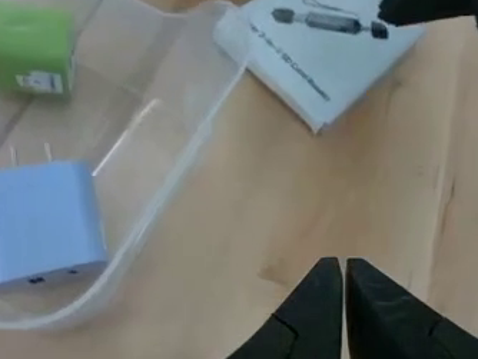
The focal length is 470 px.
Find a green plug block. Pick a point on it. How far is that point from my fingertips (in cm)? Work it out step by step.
Where the fingertips would meet: at (344, 278), depth ≈ 11.0 cm
Green plug block: at (17, 45), depth ≈ 19.3 cm
Ahead = object depth − fingertip depth = 19.3 − 11.0 = 8.3 cm
Right of the fingertips ≈ -13.0 cm
Down from the fingertips ≈ -8.3 cm
Straight-line distance = √(ahead² + right² + down²) = √(8.3² + (-13.0)² + (-8.3)²) = 17.5 cm
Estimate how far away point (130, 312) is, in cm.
20.0
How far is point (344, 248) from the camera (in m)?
0.244
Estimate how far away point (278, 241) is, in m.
0.234
